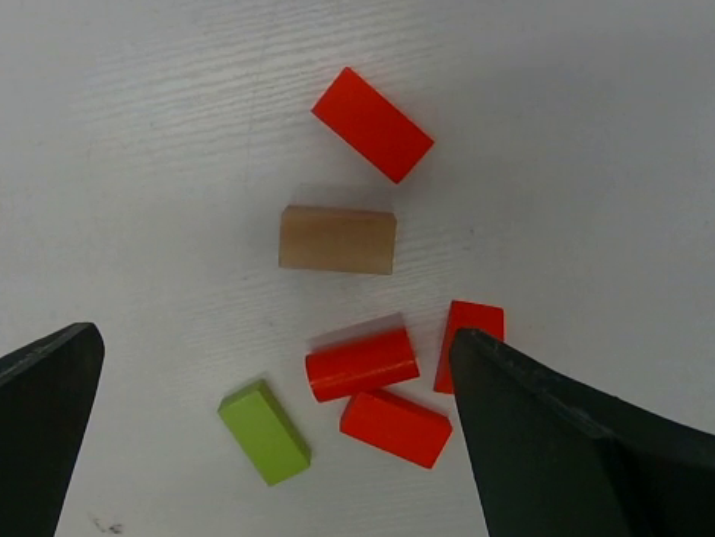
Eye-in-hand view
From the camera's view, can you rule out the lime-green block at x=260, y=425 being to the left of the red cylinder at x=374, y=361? No.
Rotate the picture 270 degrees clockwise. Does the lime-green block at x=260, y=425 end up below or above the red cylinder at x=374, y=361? Below.
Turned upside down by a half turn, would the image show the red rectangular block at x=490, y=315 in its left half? Yes.
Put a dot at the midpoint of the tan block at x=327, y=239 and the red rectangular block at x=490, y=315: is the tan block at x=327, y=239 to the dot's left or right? Left.
